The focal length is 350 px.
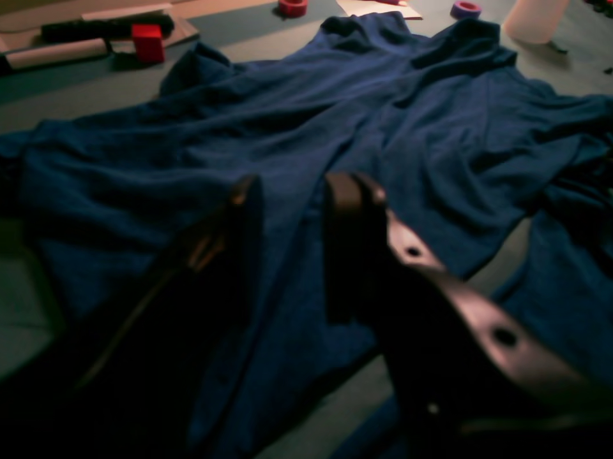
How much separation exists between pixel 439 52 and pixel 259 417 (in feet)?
1.611

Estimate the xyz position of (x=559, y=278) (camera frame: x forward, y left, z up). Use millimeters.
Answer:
(267, -196, -38)

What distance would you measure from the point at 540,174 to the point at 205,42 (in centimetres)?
41.6

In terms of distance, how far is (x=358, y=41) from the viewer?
464mm

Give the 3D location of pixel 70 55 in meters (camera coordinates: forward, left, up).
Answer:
(0.380, 0.260, 0.193)

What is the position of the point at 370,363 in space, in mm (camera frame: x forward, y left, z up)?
(215, -40, -83)

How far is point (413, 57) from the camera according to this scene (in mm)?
463

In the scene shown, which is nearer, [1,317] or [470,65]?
[1,317]

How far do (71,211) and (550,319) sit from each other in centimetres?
34.8

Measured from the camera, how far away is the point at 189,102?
330mm

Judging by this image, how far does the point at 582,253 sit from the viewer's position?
0.939 feet

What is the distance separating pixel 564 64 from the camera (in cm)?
52.9

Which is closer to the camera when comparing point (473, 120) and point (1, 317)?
point (1, 317)

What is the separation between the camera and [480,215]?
29.7cm

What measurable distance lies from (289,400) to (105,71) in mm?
389

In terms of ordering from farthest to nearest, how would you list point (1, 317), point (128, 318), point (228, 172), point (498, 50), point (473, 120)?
point (498, 50), point (473, 120), point (228, 172), point (1, 317), point (128, 318)

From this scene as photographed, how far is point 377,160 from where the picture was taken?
12.61 inches

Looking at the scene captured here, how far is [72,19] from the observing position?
0.440 meters

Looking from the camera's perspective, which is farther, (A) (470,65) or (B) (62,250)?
(A) (470,65)

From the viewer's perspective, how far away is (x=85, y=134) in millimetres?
291

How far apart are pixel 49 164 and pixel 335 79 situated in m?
0.302

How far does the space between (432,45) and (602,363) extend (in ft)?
1.397

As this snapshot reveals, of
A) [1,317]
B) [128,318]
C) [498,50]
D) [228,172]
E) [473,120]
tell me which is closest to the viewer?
[128,318]
